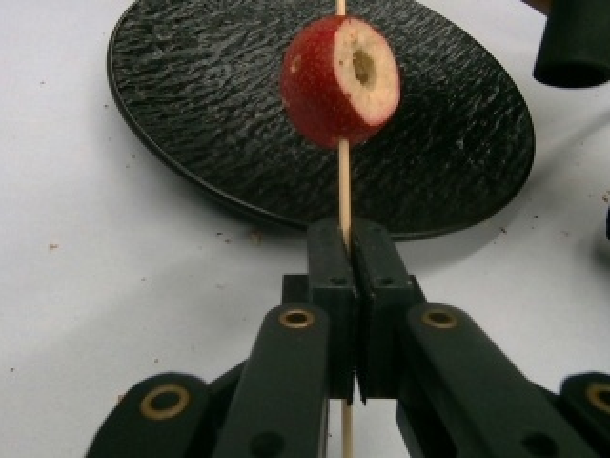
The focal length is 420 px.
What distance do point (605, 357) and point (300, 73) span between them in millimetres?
162

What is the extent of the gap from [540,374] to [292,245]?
0.339 ft

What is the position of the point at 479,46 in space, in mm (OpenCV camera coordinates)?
(104, -109, 246)

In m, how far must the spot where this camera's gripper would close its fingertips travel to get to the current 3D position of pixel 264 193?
0.049

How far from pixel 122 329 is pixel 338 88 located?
10.1cm

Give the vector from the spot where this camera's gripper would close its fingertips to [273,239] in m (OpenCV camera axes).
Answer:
(-0.021, -0.003, 0.050)

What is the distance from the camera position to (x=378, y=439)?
0.124m

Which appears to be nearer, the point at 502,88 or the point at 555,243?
the point at 555,243

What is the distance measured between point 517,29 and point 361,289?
338 millimetres

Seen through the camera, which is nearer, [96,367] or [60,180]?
[96,367]

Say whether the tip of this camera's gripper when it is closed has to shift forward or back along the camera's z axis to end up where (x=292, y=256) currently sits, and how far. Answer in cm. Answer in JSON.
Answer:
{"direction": "forward", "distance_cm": 4.8}

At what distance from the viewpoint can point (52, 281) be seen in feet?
0.449

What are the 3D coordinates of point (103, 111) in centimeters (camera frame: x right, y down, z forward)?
(-9.2, -5.3, 18.7)

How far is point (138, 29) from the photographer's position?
192mm

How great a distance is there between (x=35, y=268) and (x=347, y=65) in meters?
0.122

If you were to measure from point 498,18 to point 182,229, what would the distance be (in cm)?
32.0

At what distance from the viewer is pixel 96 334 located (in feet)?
0.425

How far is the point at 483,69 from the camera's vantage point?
0.237 meters

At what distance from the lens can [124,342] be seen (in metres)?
0.130

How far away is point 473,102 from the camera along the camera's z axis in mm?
223

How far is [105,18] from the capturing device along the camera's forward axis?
0.752 feet

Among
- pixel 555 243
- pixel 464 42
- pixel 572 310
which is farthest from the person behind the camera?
pixel 464 42

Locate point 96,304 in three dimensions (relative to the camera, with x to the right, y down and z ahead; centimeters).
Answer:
(-6.9, 2.5, 13.5)

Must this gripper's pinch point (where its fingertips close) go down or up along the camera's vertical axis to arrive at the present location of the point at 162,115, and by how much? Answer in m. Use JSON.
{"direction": "up", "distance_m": 0.053}

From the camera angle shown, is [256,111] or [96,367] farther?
[256,111]

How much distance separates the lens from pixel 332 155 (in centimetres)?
18.4

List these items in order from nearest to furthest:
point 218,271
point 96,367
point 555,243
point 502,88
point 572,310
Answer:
point 96,367, point 218,271, point 572,310, point 555,243, point 502,88
